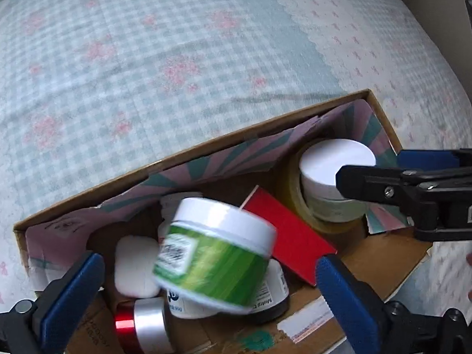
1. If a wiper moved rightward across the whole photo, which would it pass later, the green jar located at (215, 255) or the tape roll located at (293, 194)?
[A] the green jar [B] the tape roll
[B] the tape roll
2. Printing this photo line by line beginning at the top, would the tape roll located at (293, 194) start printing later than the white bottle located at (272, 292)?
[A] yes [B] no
[B] no
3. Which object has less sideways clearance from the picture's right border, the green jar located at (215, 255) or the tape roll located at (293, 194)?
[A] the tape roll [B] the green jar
[A] the tape roll
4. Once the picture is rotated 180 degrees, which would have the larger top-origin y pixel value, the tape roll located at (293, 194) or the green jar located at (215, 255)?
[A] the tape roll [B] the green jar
[A] the tape roll
